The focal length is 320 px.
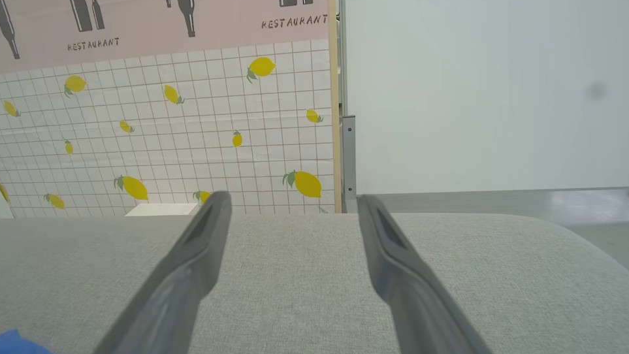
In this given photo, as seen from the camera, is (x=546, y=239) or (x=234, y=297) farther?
(x=546, y=239)

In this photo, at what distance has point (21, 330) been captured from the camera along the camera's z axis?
28.3 cm

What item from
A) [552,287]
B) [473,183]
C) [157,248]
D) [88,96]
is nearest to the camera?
[552,287]

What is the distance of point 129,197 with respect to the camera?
3.542ft

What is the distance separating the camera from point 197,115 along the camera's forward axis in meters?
0.95

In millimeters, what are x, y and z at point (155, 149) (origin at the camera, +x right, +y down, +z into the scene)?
(-514, -87, 1003)

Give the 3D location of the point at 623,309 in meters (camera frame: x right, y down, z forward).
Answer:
(0.280, 0.121, 0.308)

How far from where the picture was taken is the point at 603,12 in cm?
94.8

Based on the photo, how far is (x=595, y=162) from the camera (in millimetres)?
1111

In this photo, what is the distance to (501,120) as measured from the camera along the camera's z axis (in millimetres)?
1078

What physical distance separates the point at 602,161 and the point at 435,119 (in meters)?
0.56

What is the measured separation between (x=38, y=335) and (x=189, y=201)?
812 millimetres

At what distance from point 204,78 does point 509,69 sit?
0.91 metres

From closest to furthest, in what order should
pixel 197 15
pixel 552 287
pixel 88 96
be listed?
1. pixel 552 287
2. pixel 197 15
3. pixel 88 96

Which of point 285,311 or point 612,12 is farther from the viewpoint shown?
point 612,12

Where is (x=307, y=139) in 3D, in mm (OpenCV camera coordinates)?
(-21, -110, 960)

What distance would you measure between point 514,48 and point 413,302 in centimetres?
115.7

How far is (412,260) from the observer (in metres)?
0.08

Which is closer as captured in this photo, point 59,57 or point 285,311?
point 285,311

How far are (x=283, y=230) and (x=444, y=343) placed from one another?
401 mm

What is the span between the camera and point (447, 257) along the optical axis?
382 millimetres

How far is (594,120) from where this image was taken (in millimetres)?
1062

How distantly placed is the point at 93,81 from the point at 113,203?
42.8 cm
